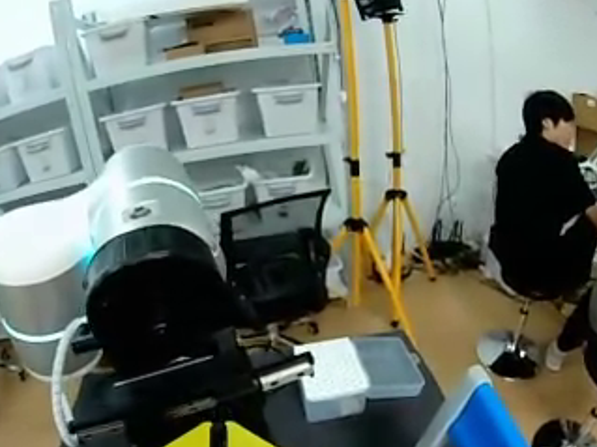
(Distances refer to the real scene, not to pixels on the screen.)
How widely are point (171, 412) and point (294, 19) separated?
224.5 centimetres

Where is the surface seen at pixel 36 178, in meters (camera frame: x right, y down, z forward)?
(-1.242, -0.264, 1.606)

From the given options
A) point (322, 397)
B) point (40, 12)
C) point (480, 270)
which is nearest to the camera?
point (322, 397)

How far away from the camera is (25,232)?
275mm

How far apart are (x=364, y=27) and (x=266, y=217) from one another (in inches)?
54.82

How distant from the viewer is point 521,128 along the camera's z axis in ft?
8.221

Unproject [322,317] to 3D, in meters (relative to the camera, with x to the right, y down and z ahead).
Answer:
(0.139, 0.501, 2.107)

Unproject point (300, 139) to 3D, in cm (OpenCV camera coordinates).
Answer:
(1.7, -38.6, 179.2)

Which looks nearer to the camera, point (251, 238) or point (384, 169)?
point (251, 238)

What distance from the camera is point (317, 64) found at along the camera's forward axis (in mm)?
2004

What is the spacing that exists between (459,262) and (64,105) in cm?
262.7

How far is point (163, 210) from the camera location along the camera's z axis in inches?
10.53

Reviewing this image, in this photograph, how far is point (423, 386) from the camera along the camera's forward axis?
65.0 cm

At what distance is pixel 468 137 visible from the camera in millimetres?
2461

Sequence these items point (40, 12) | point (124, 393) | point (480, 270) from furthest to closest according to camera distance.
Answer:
1. point (480, 270)
2. point (40, 12)
3. point (124, 393)

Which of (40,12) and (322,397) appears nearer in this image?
(322,397)

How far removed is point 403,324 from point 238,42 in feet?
5.144

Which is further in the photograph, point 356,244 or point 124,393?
point 356,244

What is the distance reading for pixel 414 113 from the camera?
7.668 ft

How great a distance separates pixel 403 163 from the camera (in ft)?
8.020

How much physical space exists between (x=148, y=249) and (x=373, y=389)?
54.7 cm

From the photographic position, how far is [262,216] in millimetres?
1472
